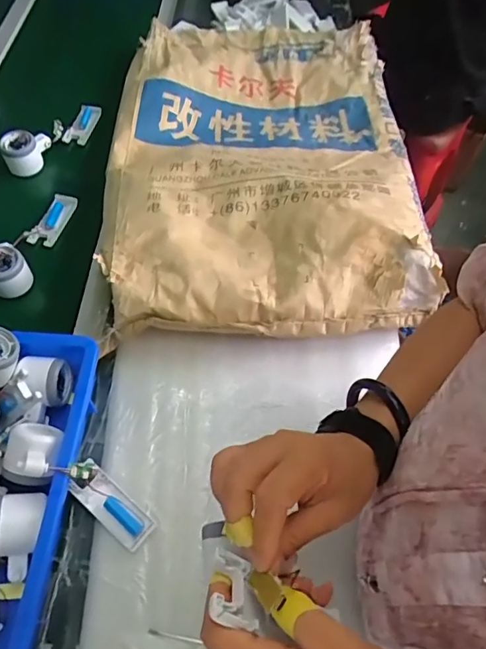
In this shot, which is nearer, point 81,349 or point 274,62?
point 81,349

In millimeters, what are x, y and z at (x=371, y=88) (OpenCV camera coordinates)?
(245, -449, 932)

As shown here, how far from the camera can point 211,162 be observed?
2.406 ft

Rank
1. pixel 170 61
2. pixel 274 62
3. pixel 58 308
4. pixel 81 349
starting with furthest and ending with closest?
pixel 274 62 > pixel 170 61 > pixel 58 308 > pixel 81 349

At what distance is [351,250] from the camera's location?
2.067ft

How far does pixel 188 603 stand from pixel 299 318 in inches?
13.69

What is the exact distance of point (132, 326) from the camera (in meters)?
0.605

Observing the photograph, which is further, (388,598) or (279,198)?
(279,198)

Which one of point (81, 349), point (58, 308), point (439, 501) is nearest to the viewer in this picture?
point (439, 501)

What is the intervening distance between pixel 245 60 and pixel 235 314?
0.617m

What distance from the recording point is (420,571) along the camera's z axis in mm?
292

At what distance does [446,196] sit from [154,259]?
4.937 feet

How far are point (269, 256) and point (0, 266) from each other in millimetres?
374

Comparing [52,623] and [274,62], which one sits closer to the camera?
[52,623]

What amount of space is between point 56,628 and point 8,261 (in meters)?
0.462

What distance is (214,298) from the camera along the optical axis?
1.970 feet

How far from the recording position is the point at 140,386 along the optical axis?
24.18 inches

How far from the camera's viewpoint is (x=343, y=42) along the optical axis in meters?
0.970

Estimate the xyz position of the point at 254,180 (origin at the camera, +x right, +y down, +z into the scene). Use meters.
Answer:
(0.017, -0.206, 0.694)

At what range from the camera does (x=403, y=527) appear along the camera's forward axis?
311 mm

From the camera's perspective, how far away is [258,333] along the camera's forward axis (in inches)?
24.45

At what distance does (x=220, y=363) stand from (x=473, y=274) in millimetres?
309

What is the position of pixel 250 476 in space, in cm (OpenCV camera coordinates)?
(0.4, 9.4, 29.5)
